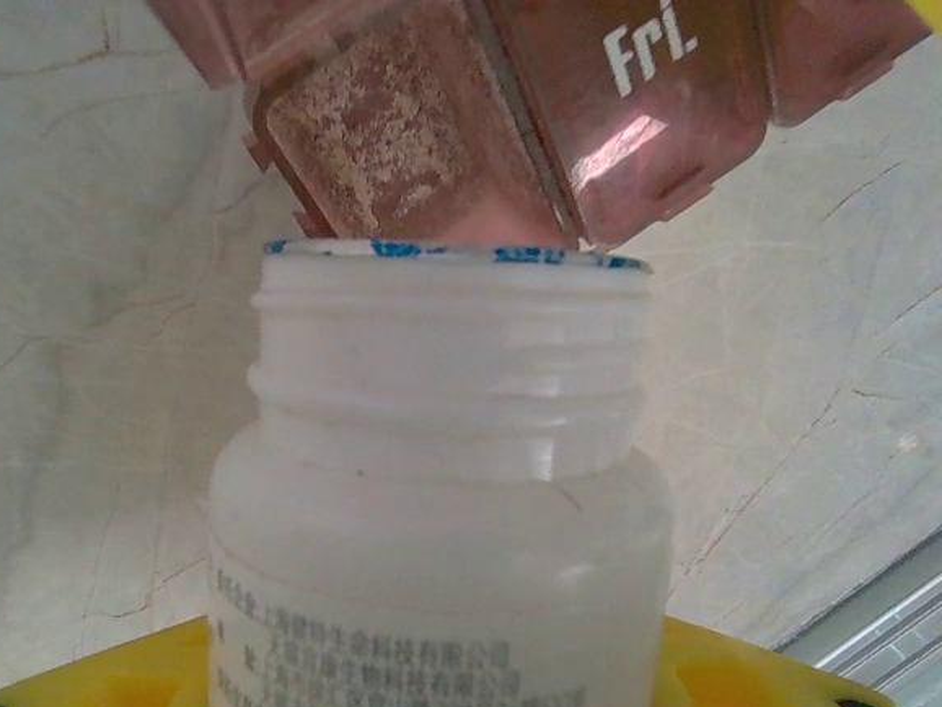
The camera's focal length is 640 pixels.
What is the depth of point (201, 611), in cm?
11.8
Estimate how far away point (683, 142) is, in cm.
7.8
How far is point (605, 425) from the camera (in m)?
0.063
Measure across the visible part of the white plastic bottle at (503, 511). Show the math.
Real size ≈ 4.7 cm
Endpoints: (211, 511), (669, 511)
Size in the image = 669 − 211 = 458 px
